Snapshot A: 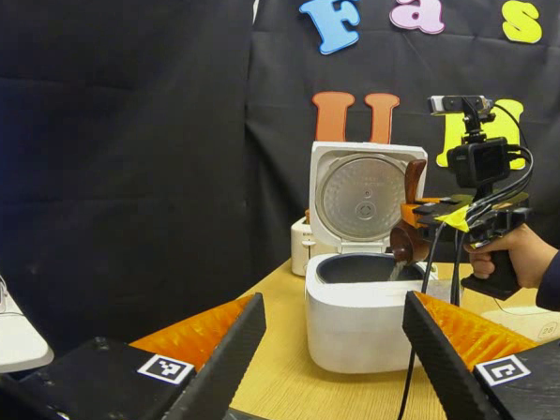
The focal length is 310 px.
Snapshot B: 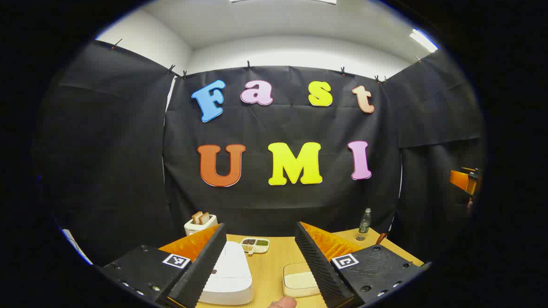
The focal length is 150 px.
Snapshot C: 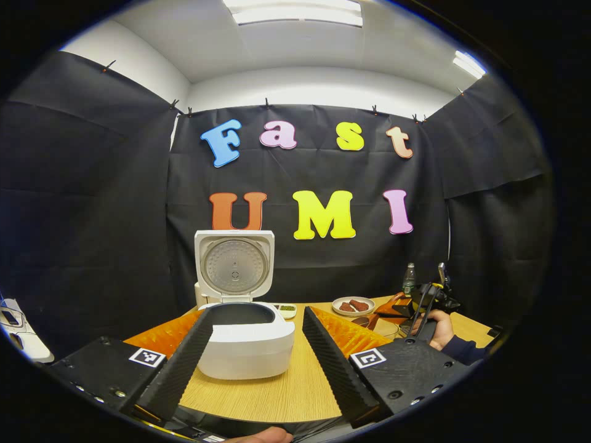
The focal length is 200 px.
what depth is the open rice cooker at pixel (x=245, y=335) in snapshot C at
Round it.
12 in
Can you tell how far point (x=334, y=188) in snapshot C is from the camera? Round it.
43 in
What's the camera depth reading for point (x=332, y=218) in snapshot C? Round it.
42 in
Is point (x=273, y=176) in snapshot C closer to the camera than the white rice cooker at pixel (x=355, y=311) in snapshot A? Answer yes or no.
no
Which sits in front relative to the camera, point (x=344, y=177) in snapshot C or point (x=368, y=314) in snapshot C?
point (x=368, y=314) in snapshot C
